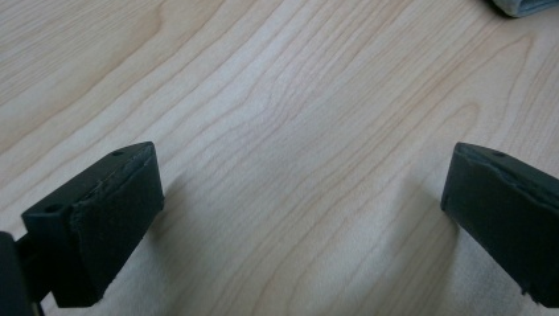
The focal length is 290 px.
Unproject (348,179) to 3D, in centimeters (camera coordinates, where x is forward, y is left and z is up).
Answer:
(10.0, -2.4, -0.7)

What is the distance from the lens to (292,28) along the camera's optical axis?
0.13 meters

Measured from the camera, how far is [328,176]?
0.328 feet

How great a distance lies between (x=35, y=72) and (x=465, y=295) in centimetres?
17.7

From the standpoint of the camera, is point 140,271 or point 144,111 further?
point 144,111

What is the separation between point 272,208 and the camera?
0.10 metres

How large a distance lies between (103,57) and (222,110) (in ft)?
0.19

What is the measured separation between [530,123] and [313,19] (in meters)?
0.10

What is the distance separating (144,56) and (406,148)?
0.365 ft

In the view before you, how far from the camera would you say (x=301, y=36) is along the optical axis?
12.5 centimetres

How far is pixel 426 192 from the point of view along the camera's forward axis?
0.321 ft

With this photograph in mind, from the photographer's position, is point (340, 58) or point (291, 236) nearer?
point (291, 236)

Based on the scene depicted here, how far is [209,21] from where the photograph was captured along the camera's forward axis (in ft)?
0.42

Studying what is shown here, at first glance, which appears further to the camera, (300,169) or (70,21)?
(70,21)

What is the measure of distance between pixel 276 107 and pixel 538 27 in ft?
0.41

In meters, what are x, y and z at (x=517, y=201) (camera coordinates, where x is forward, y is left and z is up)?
(0.061, -0.051, -0.009)

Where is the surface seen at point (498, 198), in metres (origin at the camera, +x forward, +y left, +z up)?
(0.065, -0.050, -0.009)

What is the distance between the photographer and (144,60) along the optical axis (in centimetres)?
11.9

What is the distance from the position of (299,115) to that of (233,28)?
0.173ft

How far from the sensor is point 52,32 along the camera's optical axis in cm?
12.5

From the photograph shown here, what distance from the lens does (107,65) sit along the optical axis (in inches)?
4.65
